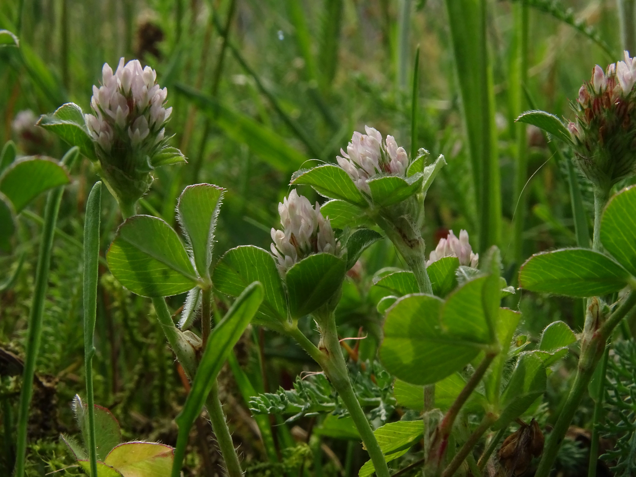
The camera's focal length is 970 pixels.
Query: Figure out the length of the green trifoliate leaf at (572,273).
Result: 1.2 centimeters.
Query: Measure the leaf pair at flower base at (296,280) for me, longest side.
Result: 1.9 centimeters.
